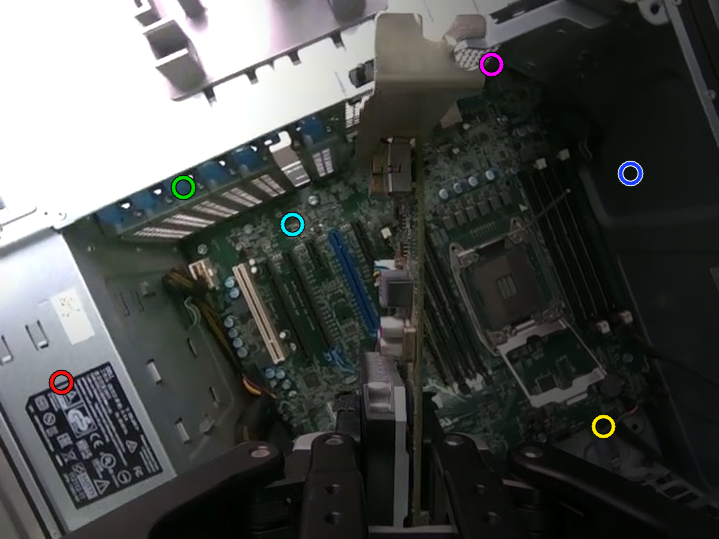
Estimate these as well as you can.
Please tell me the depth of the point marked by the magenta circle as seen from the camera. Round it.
around 0.32 metres
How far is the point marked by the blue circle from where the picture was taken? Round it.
around 0.31 metres
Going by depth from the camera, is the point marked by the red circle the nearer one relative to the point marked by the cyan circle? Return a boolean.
true
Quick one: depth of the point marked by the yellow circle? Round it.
around 0.38 metres
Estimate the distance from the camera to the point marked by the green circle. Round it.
around 0.25 metres
